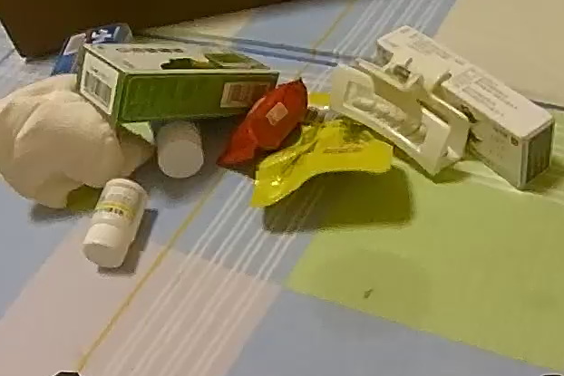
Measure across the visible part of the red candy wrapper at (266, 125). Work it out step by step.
Physical size ≈ 6.5 cm
Opposite edges: (230, 165), (304, 84)
Apparent size = sqrt((304 - 230)^2 + (165 - 84)^2) = 110 px
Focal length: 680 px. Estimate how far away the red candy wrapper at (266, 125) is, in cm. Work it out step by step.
Depth = focal length * physical size / apparent size = 680 * 6.5 / 110 = 40.2 cm
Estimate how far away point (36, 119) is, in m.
0.368
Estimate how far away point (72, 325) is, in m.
0.354
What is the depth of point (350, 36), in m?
0.471
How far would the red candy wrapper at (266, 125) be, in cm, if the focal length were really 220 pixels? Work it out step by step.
Depth = focal length * physical size / apparent size = 220 * 6.5 / 110 = 13.0 cm
